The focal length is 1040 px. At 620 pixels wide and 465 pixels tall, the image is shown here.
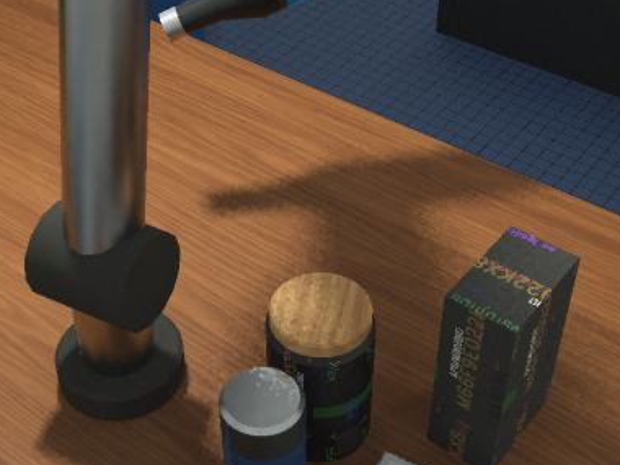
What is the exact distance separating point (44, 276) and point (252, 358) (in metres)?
0.226

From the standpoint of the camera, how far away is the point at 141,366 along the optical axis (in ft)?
3.010

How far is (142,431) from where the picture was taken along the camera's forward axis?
2.993 feet

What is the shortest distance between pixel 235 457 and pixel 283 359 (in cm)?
8.2

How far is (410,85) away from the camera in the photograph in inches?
109.07

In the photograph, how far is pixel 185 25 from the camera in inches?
38.78

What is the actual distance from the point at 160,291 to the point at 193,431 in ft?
0.441

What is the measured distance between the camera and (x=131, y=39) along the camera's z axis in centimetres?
73.9

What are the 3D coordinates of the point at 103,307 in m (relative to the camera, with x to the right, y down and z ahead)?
(-0.165, 0.060, 0.824)

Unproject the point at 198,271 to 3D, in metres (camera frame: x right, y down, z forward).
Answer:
(-0.115, 0.040, 1.060)

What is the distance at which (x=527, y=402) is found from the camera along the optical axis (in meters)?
0.881

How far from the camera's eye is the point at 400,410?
931 mm

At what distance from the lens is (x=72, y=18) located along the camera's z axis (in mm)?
726
